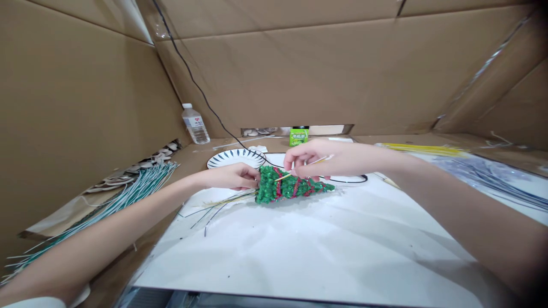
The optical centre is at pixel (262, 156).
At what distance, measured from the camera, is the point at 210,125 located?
0.615m

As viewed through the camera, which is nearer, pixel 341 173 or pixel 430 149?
pixel 341 173

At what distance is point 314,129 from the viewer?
63.2 cm

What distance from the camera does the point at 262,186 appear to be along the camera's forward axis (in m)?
0.235

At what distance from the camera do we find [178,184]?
19.3cm

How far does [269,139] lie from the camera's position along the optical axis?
2.029ft

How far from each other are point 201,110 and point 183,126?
0.396 ft

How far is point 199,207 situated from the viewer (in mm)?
269

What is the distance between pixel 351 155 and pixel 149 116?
54.8 cm

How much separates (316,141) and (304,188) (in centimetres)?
14.2

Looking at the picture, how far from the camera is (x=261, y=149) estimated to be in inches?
18.98

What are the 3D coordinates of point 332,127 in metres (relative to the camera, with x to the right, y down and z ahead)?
(0.321, -0.177, 0.619)

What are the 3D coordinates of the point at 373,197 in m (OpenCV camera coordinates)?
(0.235, 0.113, 0.283)

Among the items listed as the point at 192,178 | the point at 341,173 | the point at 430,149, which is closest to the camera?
the point at 341,173

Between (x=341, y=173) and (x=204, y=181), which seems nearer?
(x=341, y=173)

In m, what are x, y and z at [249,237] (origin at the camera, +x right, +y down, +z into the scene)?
(-0.021, 0.176, 0.221)

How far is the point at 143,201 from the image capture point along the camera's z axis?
18.2cm

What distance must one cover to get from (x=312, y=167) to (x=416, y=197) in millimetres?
124

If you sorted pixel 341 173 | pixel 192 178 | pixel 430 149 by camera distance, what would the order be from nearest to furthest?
pixel 341 173 < pixel 192 178 < pixel 430 149

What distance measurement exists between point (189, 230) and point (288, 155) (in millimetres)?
248

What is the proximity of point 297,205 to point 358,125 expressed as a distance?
1.799 feet

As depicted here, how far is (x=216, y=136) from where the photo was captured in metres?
0.654

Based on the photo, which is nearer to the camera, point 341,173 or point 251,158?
point 341,173
